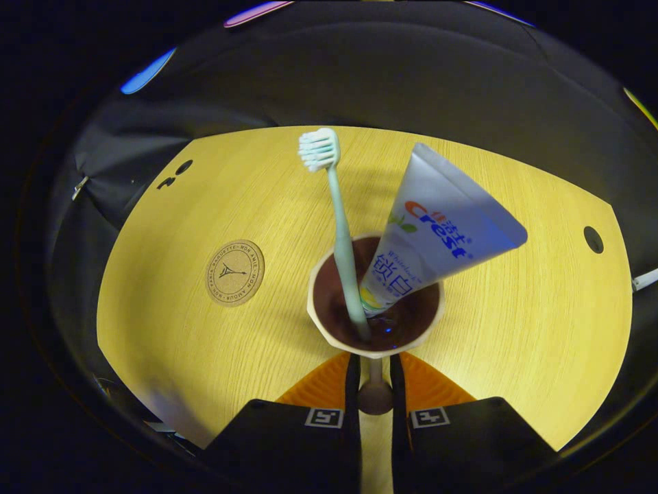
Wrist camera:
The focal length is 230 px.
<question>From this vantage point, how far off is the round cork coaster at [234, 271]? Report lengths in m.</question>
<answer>That's 0.260m.</answer>
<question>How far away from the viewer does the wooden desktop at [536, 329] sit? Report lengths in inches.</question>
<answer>About 5.7in.</answer>
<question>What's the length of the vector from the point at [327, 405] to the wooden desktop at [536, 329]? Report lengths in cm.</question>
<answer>23.7cm or so.</answer>
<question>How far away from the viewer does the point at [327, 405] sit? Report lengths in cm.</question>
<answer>Close to 7.4cm.</answer>
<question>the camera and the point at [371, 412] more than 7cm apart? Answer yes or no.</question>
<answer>yes</answer>
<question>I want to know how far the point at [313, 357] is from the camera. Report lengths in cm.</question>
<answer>Approximately 19.4cm.</answer>
